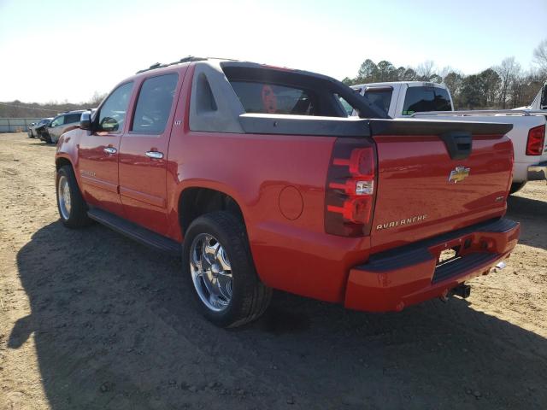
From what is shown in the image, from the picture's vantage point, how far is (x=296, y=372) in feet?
8.18

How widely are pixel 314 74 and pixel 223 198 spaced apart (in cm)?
171

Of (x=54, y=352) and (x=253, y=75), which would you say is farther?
(x=253, y=75)

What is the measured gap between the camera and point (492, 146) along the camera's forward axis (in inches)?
109

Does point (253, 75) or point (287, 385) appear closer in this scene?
point (287, 385)

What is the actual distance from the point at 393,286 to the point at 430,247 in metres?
0.47

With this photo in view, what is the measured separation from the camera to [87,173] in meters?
4.79

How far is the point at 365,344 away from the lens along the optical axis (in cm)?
280

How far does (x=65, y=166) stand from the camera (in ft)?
17.8

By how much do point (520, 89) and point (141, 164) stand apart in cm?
5614

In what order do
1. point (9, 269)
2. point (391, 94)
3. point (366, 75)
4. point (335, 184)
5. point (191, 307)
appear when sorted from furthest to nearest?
point (366, 75)
point (391, 94)
point (9, 269)
point (191, 307)
point (335, 184)

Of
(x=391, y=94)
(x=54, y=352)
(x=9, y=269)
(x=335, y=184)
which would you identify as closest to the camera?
(x=335, y=184)

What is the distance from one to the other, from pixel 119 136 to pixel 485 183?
3321 mm

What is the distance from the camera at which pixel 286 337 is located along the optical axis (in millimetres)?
2887

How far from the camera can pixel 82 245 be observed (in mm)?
4859

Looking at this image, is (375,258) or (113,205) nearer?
(375,258)

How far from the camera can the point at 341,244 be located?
6.88ft

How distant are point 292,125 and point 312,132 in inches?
6.0

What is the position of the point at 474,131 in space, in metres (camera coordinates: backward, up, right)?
(-2.59, 0.48, 1.31)

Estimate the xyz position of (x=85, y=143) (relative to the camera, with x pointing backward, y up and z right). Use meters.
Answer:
(-4.75, 0.74, -2.26)

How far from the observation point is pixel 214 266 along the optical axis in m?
3.03

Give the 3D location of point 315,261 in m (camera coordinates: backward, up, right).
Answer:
(-2.21, -0.32, 0.24)

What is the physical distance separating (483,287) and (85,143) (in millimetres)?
4602
